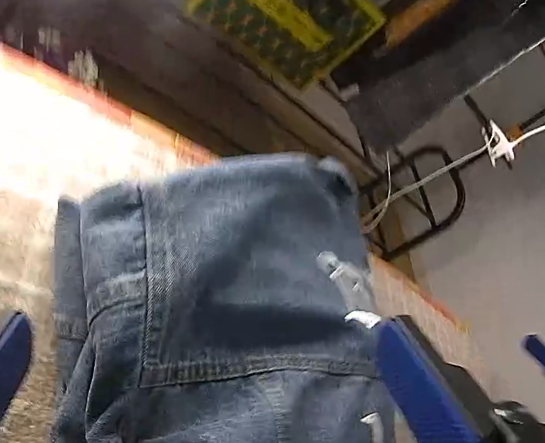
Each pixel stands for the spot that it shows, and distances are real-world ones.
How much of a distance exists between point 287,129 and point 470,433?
1.401 metres

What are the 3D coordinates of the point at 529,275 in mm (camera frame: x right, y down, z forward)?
(936, 202, 1415)

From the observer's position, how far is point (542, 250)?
4.632ft

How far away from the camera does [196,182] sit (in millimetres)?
293

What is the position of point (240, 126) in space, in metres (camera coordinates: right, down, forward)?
(-0.089, -0.275, 1.271)

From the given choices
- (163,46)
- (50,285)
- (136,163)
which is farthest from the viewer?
(163,46)

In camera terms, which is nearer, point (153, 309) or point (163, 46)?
point (153, 309)

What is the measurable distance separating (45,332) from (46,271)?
4.6cm

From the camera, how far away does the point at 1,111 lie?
31.7 cm

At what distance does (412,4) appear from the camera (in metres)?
0.908

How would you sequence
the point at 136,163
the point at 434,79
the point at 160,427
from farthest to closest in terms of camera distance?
the point at 434,79
the point at 136,163
the point at 160,427

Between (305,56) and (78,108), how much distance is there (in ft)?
2.081

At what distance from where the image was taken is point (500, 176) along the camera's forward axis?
1.672 meters

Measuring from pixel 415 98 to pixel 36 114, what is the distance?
758 mm

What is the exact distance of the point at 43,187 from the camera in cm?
31.6

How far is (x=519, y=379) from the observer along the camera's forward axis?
1270mm

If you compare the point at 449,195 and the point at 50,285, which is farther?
the point at 449,195

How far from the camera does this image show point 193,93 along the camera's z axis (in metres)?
1.199

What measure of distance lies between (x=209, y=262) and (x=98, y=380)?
0.094m

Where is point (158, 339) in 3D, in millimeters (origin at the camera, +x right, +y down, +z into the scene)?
(-61, 66, 235)

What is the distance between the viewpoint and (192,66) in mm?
1240

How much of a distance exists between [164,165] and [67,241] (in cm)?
16.6

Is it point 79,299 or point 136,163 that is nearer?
point 79,299
